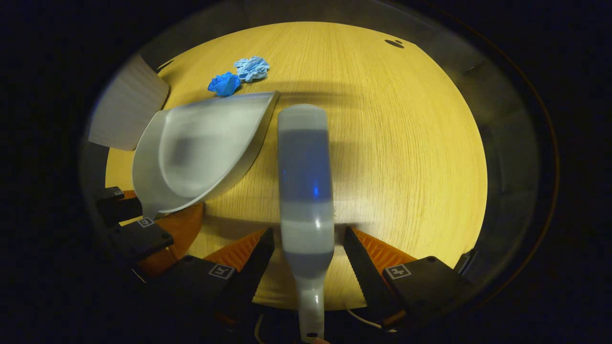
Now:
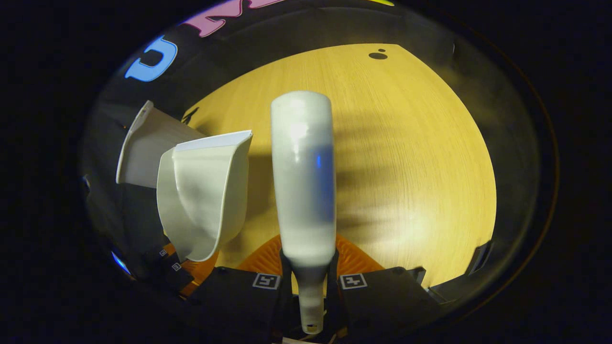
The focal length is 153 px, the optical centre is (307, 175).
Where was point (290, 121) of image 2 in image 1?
moved
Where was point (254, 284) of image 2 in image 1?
on the gripper
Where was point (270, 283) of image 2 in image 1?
on the gripper
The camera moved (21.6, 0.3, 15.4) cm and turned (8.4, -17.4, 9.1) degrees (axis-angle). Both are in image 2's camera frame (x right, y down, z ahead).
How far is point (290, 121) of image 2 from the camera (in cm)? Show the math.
Same point in image 1: it moved, so can't triangulate
Depth ≈ 7.7 cm
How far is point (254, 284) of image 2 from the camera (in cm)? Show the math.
Same point in image 1: it moves with the camera, so can't triangulate
Depth ≈ 5.4 cm
